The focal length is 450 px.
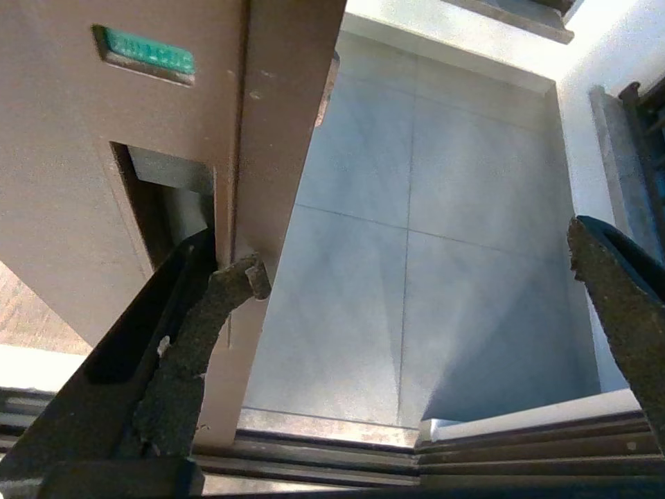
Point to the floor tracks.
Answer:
(512, 458)

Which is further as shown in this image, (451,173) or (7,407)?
(451,173)

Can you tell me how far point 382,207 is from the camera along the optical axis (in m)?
1.601

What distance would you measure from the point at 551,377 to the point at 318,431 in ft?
2.763

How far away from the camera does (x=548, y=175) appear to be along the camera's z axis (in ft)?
6.228

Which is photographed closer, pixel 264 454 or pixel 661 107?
pixel 264 454

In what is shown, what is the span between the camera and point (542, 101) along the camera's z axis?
2108 mm

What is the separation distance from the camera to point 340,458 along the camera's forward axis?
3.902ft

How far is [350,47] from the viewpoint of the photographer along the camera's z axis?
6.213 feet

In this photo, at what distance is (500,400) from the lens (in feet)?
4.586

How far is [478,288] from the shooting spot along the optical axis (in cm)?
155.8

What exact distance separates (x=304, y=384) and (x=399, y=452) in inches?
13.18

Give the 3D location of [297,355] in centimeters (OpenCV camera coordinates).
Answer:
(-10.0, 30.9, 130.1)

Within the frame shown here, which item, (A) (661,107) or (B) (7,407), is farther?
(A) (661,107)

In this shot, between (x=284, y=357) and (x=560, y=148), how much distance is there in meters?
1.606

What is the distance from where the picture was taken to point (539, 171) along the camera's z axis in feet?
6.217

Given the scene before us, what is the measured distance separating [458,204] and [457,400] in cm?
73.8

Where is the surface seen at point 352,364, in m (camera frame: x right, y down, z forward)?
(0.061, 0.346, 1.328)
